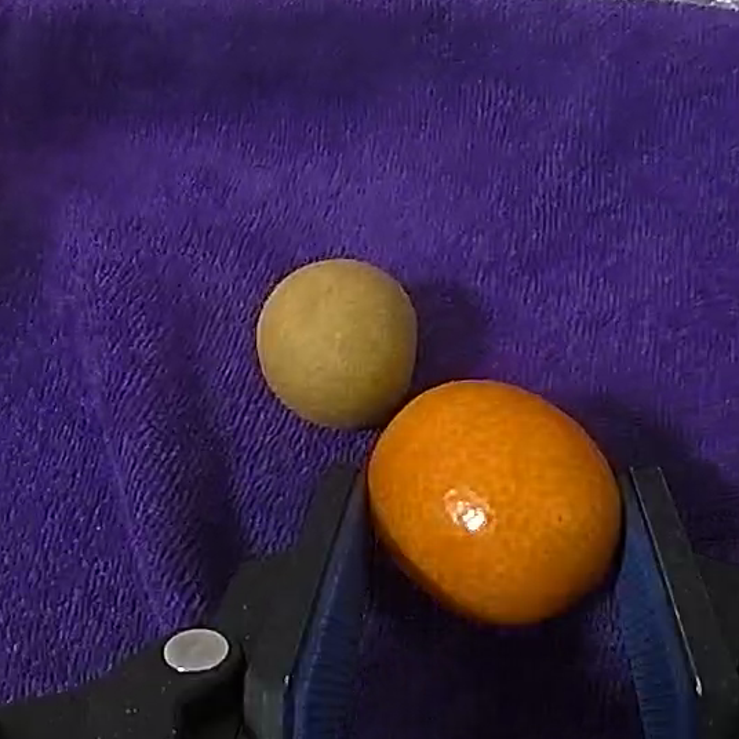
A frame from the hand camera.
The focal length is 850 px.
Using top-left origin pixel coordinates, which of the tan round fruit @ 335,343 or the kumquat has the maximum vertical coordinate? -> The kumquat.
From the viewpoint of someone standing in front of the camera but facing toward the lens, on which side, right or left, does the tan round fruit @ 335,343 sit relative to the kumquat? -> Right.
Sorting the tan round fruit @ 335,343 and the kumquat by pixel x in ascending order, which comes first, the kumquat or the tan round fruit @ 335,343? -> The tan round fruit.
